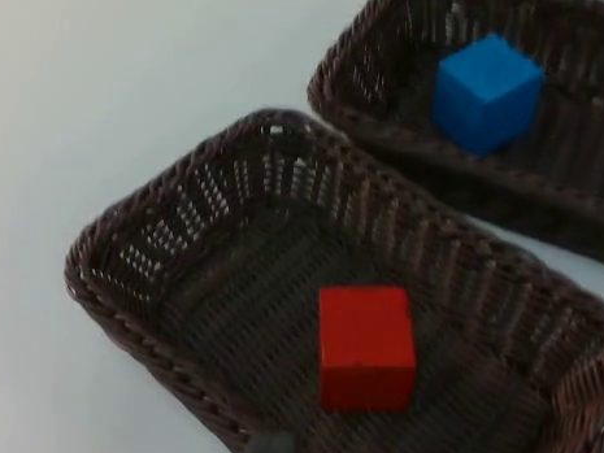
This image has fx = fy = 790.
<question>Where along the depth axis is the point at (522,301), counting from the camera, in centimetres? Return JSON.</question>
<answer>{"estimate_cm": 44.6}</answer>
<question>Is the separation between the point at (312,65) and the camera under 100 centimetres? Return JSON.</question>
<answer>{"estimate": true}</answer>
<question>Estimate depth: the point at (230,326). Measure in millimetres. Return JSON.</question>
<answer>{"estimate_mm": 476}</answer>
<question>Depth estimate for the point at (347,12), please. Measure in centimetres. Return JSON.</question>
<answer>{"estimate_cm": 69.7}</answer>
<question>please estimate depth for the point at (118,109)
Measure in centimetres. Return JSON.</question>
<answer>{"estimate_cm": 62.3}</answer>
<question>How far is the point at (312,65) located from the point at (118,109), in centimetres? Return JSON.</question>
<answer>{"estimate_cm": 15.9}</answer>
